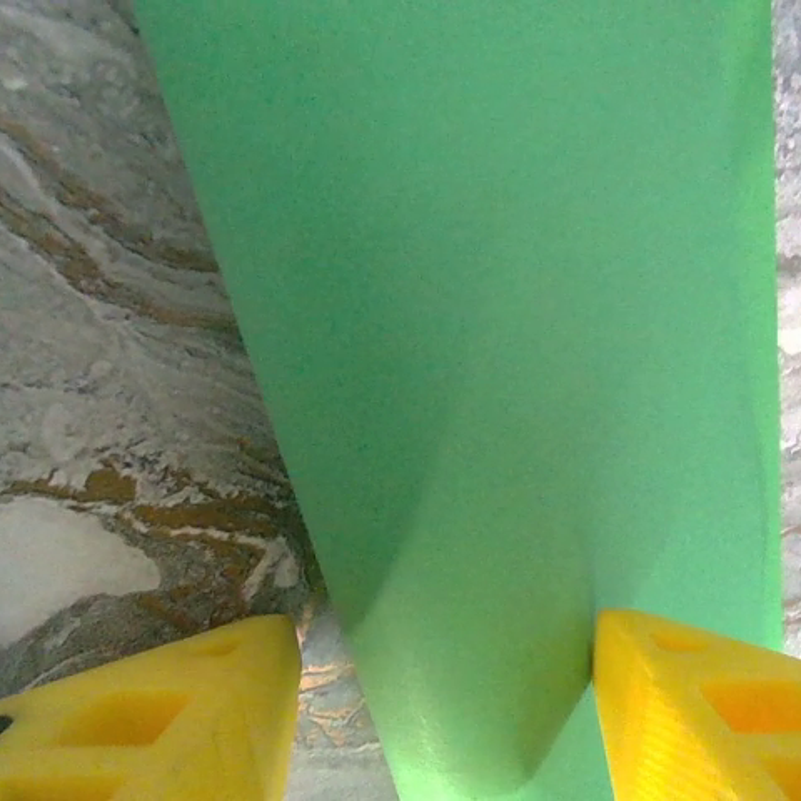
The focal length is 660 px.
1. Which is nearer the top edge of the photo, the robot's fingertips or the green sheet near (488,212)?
the green sheet near (488,212)
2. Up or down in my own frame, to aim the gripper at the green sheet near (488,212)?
up
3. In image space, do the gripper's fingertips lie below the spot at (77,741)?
no
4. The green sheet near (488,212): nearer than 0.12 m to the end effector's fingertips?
yes
